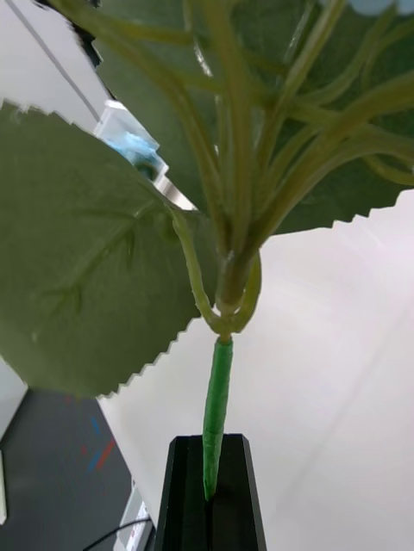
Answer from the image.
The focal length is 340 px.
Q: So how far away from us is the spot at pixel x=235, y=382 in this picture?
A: About 42.8 centimetres.
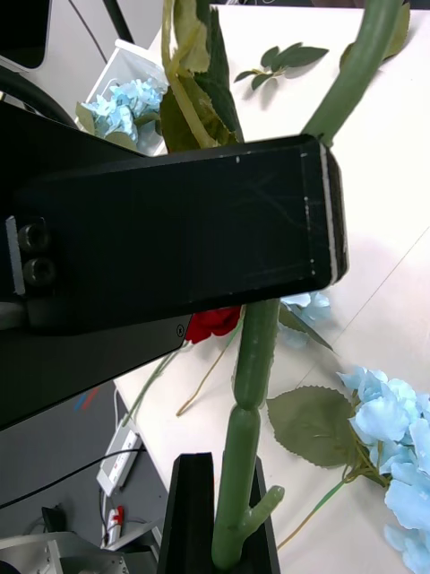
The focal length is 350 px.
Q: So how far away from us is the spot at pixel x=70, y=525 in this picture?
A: About 173.7 centimetres.
